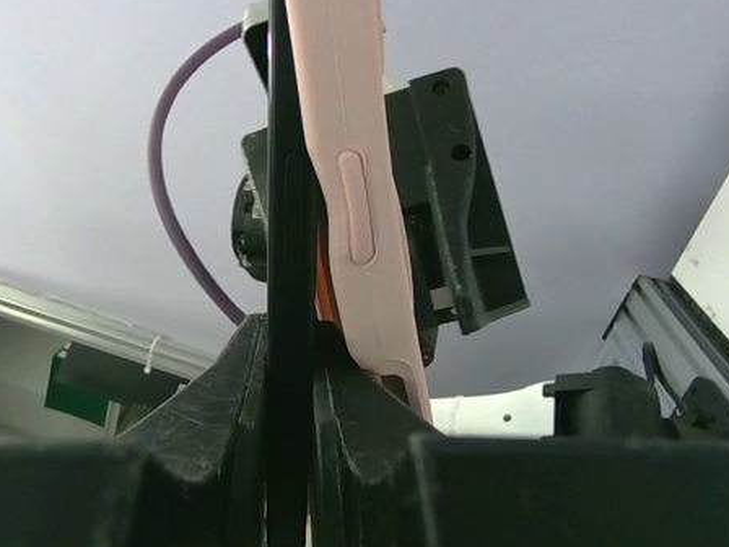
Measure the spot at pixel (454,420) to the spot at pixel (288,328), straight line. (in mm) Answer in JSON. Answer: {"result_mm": 461}
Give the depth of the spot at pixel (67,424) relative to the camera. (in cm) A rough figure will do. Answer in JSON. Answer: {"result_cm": 326}
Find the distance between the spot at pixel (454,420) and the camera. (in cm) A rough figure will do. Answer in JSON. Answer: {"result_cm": 54}
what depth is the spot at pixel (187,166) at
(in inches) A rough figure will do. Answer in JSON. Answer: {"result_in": 29}
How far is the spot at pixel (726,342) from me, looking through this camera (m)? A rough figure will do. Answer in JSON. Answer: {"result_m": 0.59}
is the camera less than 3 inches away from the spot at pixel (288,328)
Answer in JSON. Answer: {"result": false}
